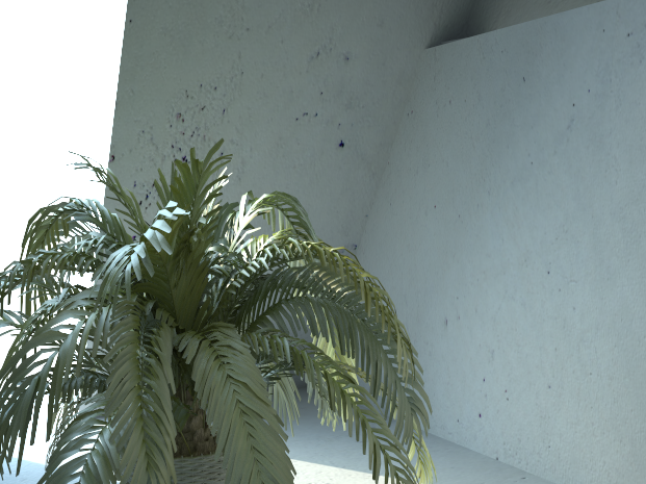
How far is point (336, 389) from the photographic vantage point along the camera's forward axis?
1.68 meters

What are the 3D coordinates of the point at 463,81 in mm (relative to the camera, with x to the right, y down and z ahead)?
(413, -470, 2710)

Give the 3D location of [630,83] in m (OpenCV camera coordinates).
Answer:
(0.71, -0.37, 2.11)

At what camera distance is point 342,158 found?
3.05 metres

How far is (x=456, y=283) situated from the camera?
2794mm

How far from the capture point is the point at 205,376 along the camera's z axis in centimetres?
161

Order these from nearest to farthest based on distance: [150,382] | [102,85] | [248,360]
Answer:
1. [150,382]
2. [248,360]
3. [102,85]

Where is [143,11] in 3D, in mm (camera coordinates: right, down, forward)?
(-468, -598, 2464)

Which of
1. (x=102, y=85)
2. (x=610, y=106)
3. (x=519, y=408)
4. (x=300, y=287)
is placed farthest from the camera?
(x=102, y=85)

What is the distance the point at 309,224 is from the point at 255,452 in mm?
659

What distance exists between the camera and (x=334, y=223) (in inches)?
127

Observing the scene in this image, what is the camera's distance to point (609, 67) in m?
2.17

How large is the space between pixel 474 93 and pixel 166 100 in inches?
34.6

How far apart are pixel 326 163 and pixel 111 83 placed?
2.45 ft

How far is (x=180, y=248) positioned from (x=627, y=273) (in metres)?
1.06

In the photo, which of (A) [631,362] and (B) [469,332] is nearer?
(A) [631,362]

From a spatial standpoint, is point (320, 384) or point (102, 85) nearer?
point (320, 384)

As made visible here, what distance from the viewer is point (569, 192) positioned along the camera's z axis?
2316 mm

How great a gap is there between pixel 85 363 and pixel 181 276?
0.88 feet

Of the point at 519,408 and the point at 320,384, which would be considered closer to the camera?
the point at 320,384

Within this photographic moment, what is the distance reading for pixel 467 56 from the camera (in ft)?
8.81

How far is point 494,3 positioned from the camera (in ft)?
9.03

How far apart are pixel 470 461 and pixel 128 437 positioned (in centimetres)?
143
